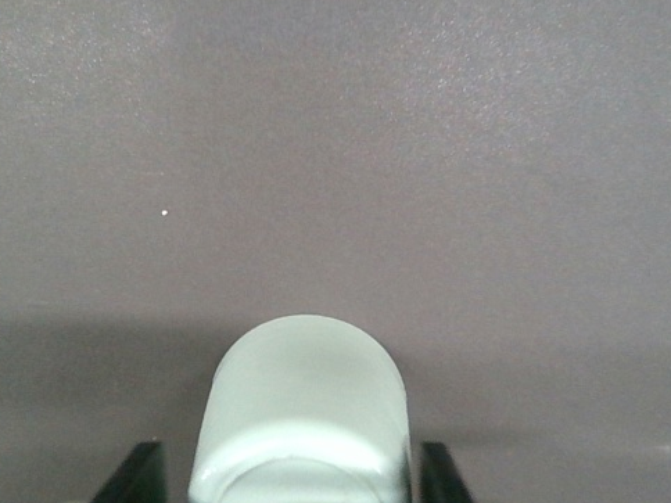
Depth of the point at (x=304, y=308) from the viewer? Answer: 0.205m
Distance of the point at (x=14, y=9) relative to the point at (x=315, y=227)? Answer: 0.135m
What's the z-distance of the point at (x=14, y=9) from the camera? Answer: 0.193m
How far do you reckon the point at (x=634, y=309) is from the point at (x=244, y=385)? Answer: 0.153m
